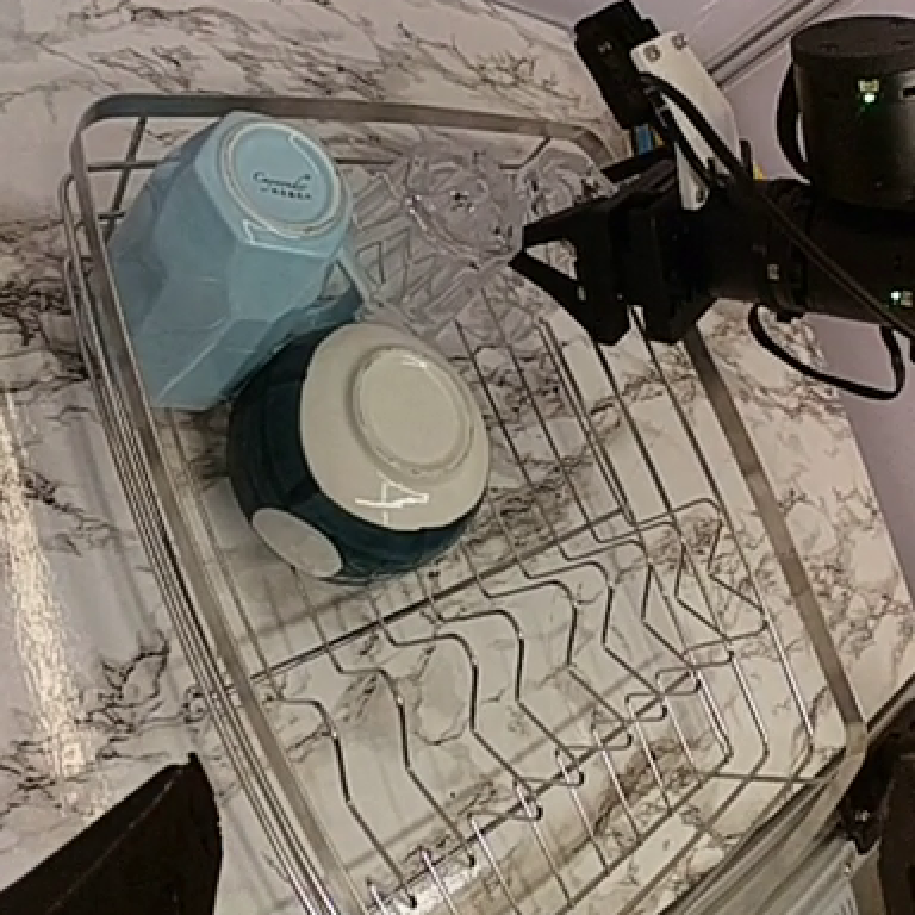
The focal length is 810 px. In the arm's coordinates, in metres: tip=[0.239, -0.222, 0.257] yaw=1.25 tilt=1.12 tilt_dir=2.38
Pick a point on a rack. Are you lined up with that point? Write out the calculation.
Rack: at (494, 751)
Spot straight below the gripper: (122, 786)
Offset right in the image ≈ 0.182 m
Offset up in the image ≈ 0.035 m
Image right, in the arm's axes = (cos(yaw), sin(yaw)) = (cos(1.25), sin(1.25)) = (0.315, 0.949)
Image up, in the arm's axes = (-sin(yaw), cos(yaw)) = (-0.949, 0.315)
Move = offset right · image right + offset up · image up = 0.182 · (0.315, 0.949) + 0.035 · (-0.949, 0.315) = (0.024, 0.184) m
New position = tip + move = (0.239, -0.222) + (0.024, 0.184) = (0.263, -0.038) m
Distance to move = √(0.024² + 0.184²) = 0.186 m
Lined up (within 0.02 m)? 0.186 ≥ 0.02, so no
